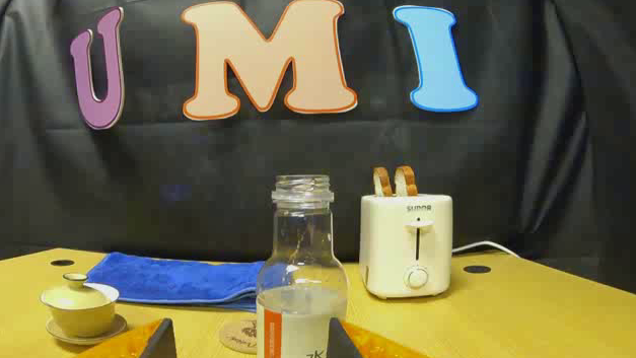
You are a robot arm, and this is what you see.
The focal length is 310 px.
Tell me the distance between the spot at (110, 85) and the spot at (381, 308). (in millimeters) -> around 735mm
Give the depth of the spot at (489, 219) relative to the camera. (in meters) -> around 0.636m
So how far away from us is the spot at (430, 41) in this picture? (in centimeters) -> around 58.6cm
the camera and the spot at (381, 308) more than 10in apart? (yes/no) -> yes
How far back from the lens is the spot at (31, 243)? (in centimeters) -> around 53.1cm
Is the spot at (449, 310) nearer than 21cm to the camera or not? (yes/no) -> no
